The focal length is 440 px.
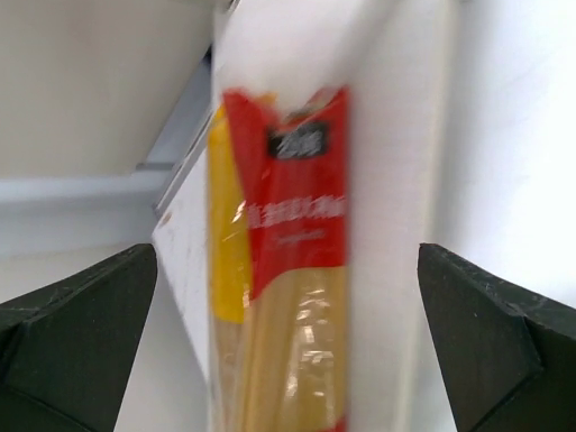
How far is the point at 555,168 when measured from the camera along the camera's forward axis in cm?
23.9

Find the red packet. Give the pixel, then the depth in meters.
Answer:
(298,300), 0.259 meters

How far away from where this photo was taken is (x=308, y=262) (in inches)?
10.03

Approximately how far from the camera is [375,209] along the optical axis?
0.253m

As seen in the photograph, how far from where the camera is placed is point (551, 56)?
234mm

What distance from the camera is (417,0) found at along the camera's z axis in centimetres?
21.8

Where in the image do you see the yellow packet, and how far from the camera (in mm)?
(225, 232), 301 mm

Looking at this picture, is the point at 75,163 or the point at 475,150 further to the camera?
the point at 75,163

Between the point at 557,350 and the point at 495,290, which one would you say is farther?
the point at 495,290

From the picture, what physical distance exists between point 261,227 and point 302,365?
0.087 m

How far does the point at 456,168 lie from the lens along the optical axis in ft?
0.928

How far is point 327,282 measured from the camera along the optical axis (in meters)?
0.258

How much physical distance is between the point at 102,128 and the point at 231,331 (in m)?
0.374

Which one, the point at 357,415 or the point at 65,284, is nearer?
the point at 65,284

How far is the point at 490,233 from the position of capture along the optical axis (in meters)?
0.271

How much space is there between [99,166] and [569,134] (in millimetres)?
578

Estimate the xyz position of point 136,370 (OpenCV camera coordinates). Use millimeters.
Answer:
(-208, 212, 611)

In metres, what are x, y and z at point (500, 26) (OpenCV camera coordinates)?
(0.126, -0.113, 0.253)

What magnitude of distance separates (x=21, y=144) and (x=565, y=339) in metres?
0.582
